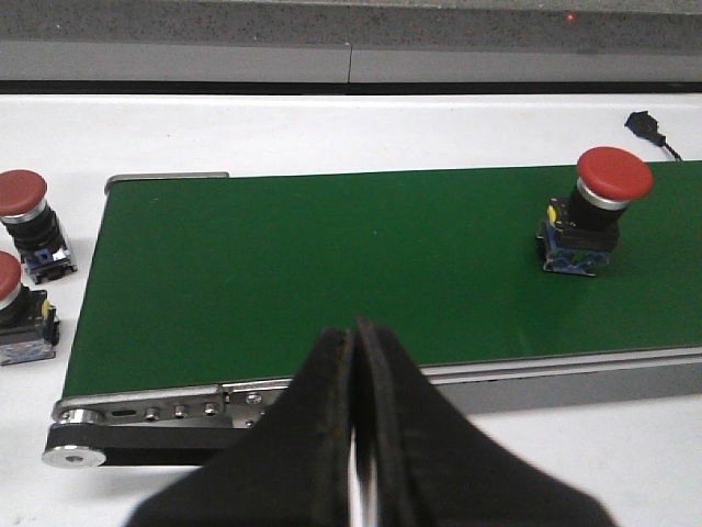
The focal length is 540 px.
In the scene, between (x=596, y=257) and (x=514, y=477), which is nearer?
(x=514, y=477)

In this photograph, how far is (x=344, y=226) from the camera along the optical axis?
346 mm

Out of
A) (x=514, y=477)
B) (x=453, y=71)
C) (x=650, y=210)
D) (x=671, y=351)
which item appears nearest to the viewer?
(x=514, y=477)

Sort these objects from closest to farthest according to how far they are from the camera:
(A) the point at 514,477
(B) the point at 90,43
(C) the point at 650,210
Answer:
(A) the point at 514,477, (C) the point at 650,210, (B) the point at 90,43

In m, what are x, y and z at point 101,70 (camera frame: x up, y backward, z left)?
(0.158, -0.511, 0.236)

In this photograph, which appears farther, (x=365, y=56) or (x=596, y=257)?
(x=365, y=56)

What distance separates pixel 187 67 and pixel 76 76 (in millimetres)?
104

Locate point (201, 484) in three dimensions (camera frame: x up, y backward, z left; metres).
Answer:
(-0.028, -0.061, 0.017)

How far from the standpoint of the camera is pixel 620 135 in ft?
1.75

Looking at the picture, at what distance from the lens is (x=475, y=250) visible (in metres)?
0.34

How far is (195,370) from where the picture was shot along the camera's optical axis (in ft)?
0.91

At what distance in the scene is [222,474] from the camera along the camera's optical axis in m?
0.06

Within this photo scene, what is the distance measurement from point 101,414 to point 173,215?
0.13 m

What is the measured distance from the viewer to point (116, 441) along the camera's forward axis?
25.7cm

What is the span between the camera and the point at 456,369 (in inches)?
11.50

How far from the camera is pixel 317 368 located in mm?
96

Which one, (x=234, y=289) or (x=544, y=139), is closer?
(x=234, y=289)

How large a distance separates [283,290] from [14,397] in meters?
0.18

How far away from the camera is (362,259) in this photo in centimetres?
33.1

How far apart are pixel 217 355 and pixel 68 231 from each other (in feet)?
0.67

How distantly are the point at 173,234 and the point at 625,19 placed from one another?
17.65 inches

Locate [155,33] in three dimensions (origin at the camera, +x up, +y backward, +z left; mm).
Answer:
(182, -480, 174)

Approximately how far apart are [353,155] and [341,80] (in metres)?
0.10
